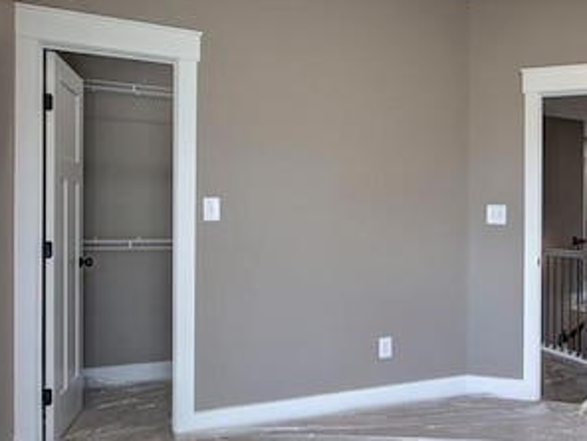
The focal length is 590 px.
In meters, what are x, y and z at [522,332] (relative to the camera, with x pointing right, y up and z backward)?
(1.44, -0.71, -3.48)

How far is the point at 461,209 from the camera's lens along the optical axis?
3.68 meters

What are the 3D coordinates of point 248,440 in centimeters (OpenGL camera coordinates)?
(-20, -109, -302)

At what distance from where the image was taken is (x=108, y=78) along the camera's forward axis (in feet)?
14.1

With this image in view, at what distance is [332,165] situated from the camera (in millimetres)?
3424

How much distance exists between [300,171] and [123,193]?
155cm

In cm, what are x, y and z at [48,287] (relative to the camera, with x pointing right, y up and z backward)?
(-111, -31, -307)

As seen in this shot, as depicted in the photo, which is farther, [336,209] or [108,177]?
[108,177]

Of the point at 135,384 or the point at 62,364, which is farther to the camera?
the point at 135,384

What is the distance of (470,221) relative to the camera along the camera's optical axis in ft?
12.1

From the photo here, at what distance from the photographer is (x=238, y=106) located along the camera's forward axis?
327 cm

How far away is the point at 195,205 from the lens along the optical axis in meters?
3.20

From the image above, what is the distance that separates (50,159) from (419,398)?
2384 mm

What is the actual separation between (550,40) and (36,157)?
2872 millimetres

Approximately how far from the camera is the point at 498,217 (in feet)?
11.7

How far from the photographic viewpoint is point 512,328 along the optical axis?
351 cm

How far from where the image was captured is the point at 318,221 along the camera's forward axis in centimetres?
340

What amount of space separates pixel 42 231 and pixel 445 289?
2220 millimetres

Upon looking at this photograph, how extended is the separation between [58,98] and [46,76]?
136mm

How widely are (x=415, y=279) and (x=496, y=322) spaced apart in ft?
1.99

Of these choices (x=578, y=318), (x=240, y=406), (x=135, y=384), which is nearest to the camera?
(x=240, y=406)

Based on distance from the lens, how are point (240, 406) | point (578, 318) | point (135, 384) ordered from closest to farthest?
1. point (240, 406)
2. point (135, 384)
3. point (578, 318)

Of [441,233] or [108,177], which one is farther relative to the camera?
[108,177]
